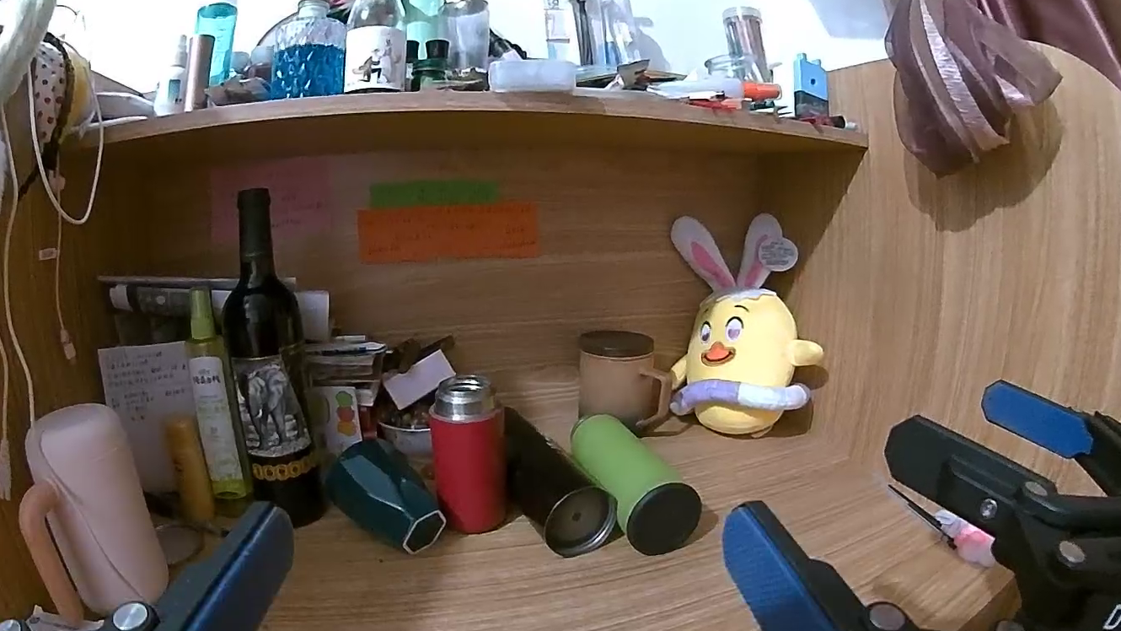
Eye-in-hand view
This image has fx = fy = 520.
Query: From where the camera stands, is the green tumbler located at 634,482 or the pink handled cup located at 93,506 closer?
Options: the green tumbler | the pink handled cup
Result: the pink handled cup
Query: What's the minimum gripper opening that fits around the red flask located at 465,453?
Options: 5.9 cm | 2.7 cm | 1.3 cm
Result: 5.9 cm
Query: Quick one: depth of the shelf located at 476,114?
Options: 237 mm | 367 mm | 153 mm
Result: 367 mm
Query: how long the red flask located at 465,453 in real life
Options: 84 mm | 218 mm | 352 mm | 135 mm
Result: 135 mm
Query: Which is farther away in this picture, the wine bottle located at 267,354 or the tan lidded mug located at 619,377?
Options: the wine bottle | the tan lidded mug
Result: the tan lidded mug
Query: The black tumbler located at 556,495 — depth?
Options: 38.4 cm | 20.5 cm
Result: 38.4 cm
